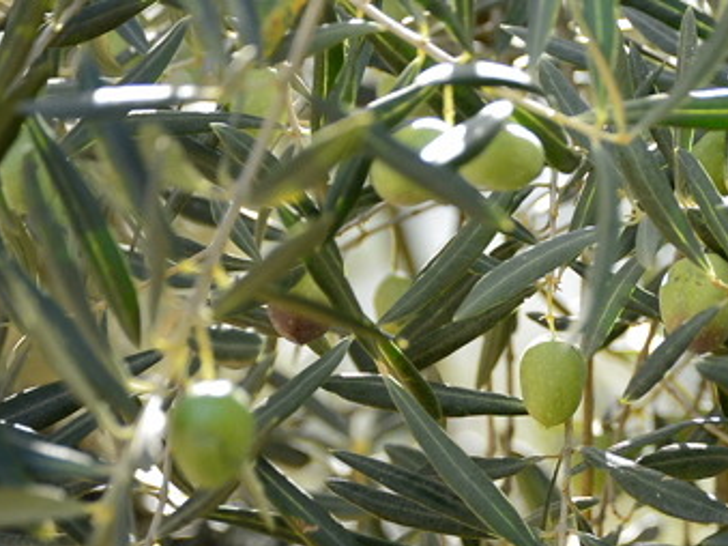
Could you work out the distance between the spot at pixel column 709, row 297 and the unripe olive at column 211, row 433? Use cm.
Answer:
~19.3 cm
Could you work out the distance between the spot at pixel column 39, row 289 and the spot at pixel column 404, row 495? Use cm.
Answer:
~21.4 cm
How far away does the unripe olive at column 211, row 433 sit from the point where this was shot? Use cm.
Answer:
~49.0 cm
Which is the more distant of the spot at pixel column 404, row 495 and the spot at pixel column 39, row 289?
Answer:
the spot at pixel column 404, row 495
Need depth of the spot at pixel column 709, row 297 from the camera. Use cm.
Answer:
~64.9 cm
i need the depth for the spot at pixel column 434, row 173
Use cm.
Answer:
~49.3 cm
